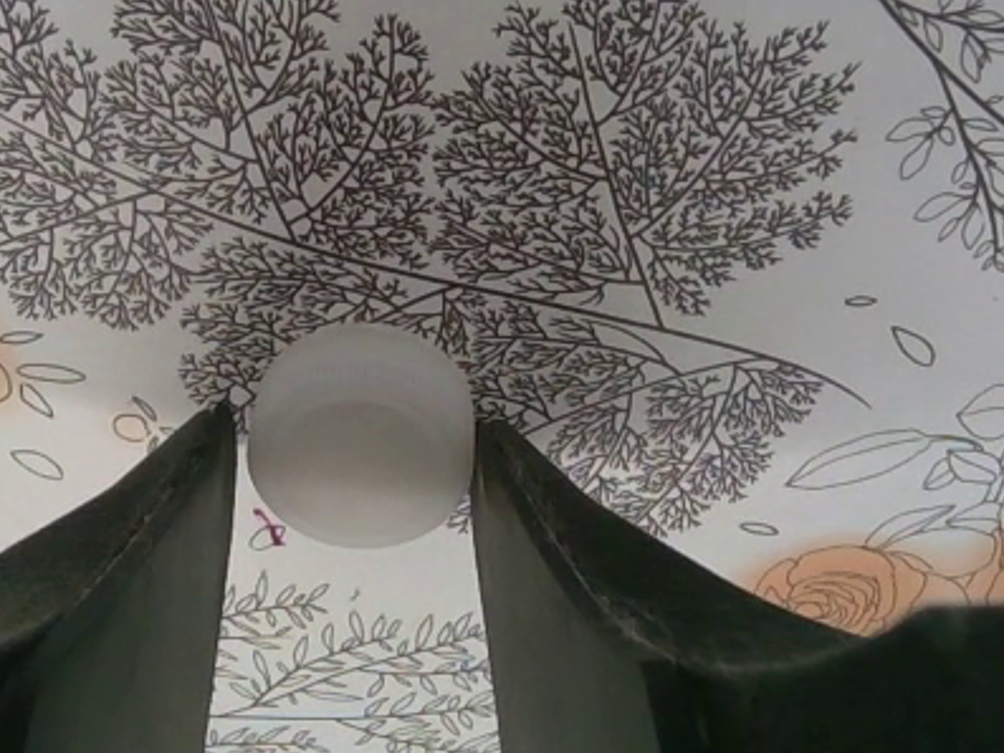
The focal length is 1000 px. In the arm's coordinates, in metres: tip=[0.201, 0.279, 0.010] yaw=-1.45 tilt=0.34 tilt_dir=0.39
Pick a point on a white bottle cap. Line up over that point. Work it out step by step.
White bottle cap: at (360, 451)
Spot straight below the gripper: (349, 437)
Offset right in the image ≈ 0.003 m
Offset up in the image ≈ 0.006 m
Image right, in the arm's axes = (cos(yaw), sin(yaw)) = (cos(-1.45), sin(-1.45)) = (0.121, -0.993)
Image up, in the arm's axes = (-sin(yaw), cos(yaw)) = (0.993, 0.121)
Move = offset right × image right + offset up × image up = 0.003 × (0.121, -0.993) + 0.006 × (0.993, 0.121) = (0.006, -0.002) m
New position = tip + move = (0.201, 0.279) + (0.006, -0.002) = (0.207, 0.277) m
Distance to move = √(0.006² + (-0.002)²) = 0.006 m
Already lined up (within 0.02 m)? 0.006 < 0.02, so yes
